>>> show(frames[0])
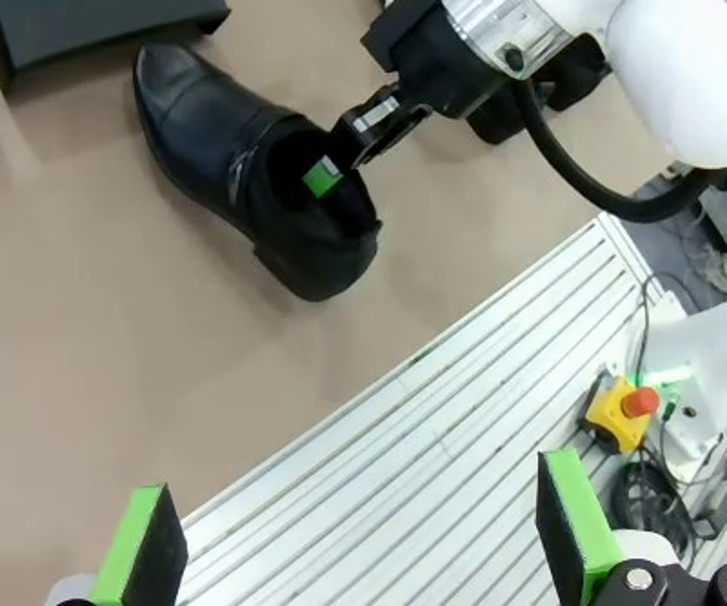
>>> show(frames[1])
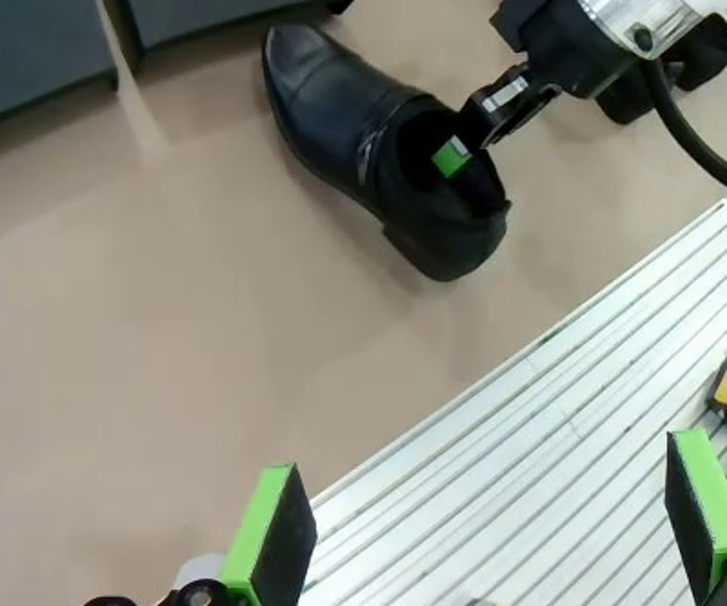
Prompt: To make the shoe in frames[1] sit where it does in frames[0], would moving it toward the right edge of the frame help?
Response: No

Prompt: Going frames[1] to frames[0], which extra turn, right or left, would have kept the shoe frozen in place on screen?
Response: Left

